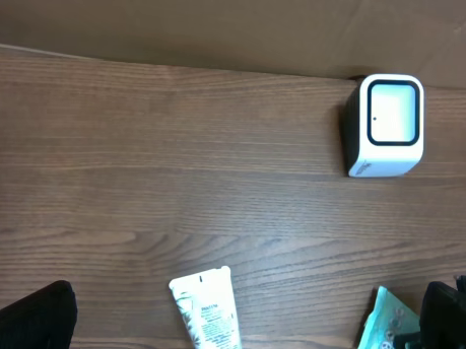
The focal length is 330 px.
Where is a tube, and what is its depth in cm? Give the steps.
Position in the image: (202, 290)
Opposite edges: (185, 323), (236, 315)
Size in pixels = √((236 − 185)² + (323 − 315)²) = 52 px
Actual size ≈ 5.9 cm
Distance = focal length × actual size / size in pixels = 330 × 5.9 / 52 = 37.4 cm
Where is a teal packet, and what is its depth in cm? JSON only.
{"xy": [394, 320], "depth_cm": 42.0}
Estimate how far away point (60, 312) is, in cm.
8.9
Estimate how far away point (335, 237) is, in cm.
44.9
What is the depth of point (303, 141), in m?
0.487
